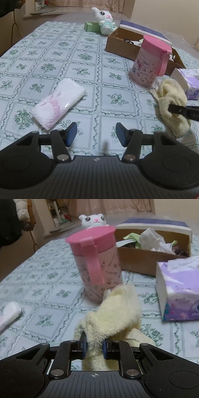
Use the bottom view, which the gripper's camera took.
[request] Tell me how far into the scene the surface at (30, 223) sits, measured from the camera.
[reply] 99.6 centimetres.
[request] Could you estimate how much farther the plush located at (92, 220) is from the camera than the pink jug located at (97, 261)?
[reply] 32.3 centimetres.
[request] Which one is more distant from the lens: the tissue box located at (193, 296) or the surface at (74, 312)?
[reply] The surface at (74, 312).
